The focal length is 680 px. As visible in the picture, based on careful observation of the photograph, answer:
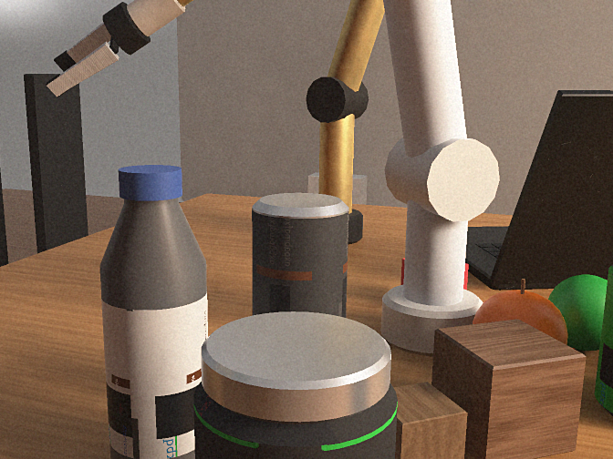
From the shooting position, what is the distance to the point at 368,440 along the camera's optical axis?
0.22 m

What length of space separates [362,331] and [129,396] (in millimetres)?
135

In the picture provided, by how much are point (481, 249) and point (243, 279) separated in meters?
0.27

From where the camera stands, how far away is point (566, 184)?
57.7cm

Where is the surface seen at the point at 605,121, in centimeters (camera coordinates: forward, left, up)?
(53.8, -23.5, 8.5)

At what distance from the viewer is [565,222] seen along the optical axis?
0.61 metres

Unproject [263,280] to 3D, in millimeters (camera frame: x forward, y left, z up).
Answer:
(362, 23, -27)

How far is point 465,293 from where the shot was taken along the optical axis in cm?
53.2

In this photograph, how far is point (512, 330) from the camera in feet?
1.30

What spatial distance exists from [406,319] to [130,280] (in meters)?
0.24

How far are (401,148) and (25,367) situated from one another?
312 mm

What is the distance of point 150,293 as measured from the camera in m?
0.31

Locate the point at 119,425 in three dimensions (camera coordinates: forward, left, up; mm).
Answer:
(334, 93, -97)

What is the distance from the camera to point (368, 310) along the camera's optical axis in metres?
0.60

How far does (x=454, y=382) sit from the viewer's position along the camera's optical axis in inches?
14.92

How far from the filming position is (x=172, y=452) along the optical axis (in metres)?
0.33

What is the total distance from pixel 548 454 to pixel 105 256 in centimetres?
25.6
